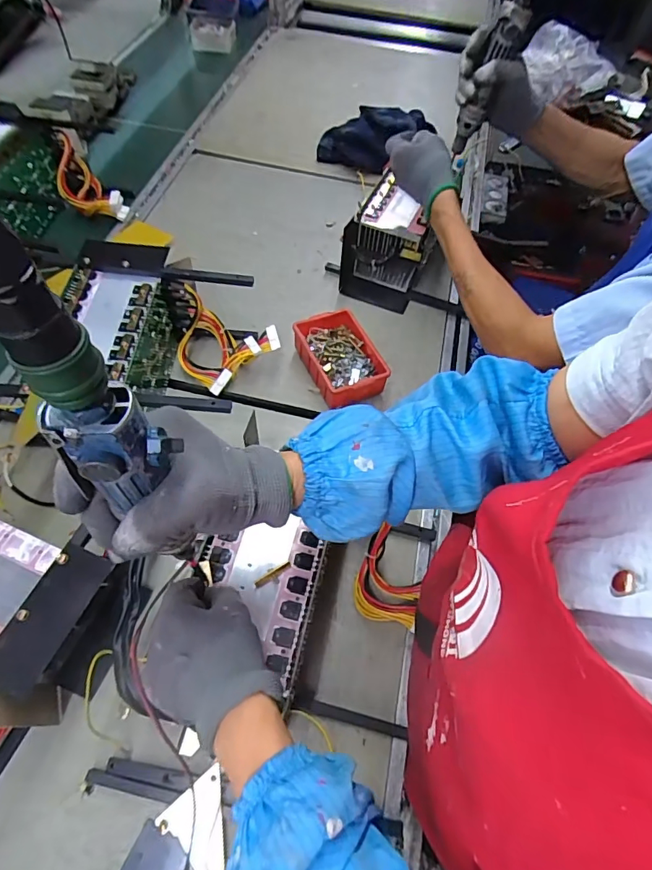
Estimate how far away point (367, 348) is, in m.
0.67
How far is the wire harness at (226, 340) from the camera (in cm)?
68.4
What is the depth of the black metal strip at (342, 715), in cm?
48.0
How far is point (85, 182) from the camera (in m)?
0.83
